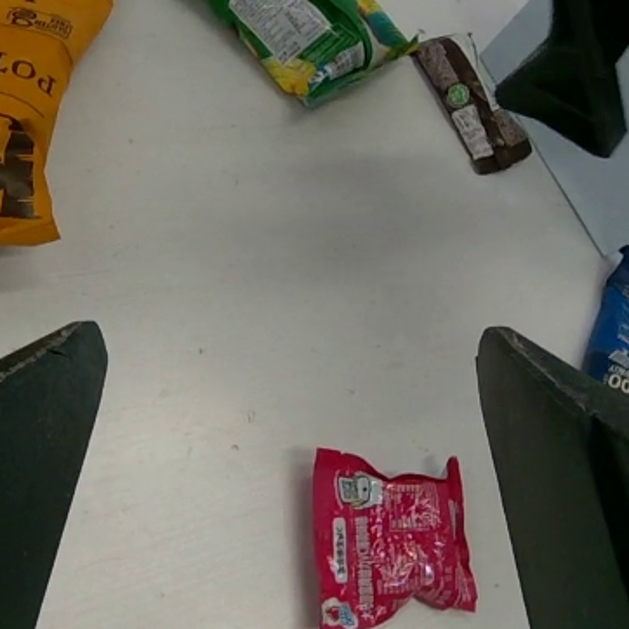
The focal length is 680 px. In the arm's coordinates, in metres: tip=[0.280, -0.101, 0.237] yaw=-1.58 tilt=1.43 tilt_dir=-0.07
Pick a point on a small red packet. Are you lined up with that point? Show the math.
Small red packet: pixel (388, 534)
Going straight down, the gripper lands at: (101, 513)
Offset right in the image ≈ 0.147 m
Offset up in the image ≈ -0.001 m
Image right, in the arm's axes = (cos(yaw), sin(yaw)) = (cos(-1.58), sin(-1.58)) = (-0.009, -1.000)
Image up, in the arm's axes = (-sin(yaw), cos(yaw)) = (1.000, -0.009)
Move = offset right * image right + offset up * image up = 0.147 * (-0.009, -1.000) + (-0.001) * (1.000, -0.009) = (-0.002, -0.147) m
New position = tip + move = (0.280, -0.101) + (-0.002, -0.147) = (0.278, -0.248) m
Length of the move = sqrt((-0.002)^2 + (-0.147)^2) = 0.147 m
Lined up (within 0.02 m)? 0.147 >= 0.02, so no
